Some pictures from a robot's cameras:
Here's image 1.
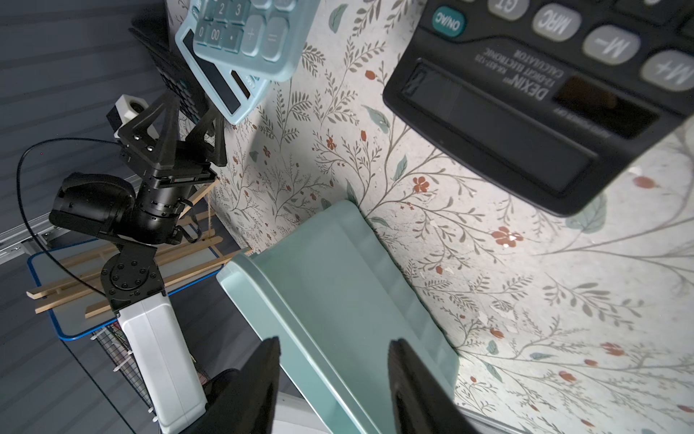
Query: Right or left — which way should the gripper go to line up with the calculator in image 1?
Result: Right.
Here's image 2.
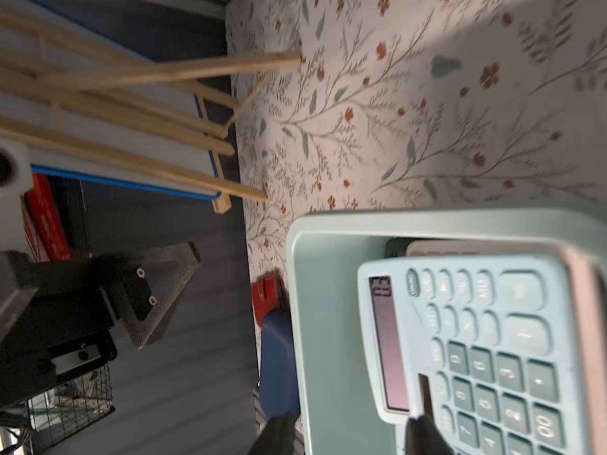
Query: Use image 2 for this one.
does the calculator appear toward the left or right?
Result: Right.
